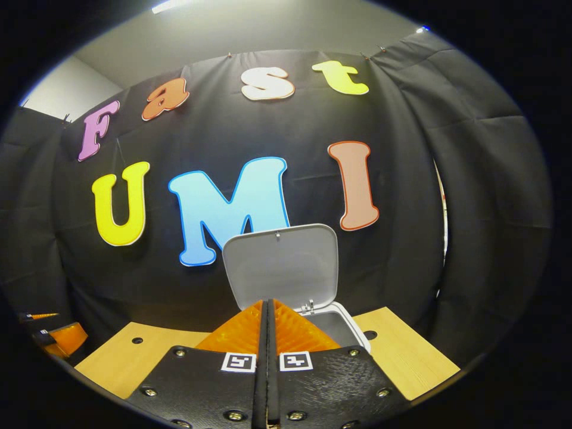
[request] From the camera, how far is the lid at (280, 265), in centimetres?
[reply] The camera is 30.3 centimetres from the lid at (280, 265).
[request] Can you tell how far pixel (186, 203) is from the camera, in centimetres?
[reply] That's 48.0 centimetres.
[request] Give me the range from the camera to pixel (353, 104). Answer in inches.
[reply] It's roughly 21.5 inches from the lens.
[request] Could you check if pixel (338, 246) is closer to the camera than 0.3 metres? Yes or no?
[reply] No
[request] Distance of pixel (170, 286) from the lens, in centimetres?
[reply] Close to 49.5 centimetres.
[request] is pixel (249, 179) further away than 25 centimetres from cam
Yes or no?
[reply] Yes
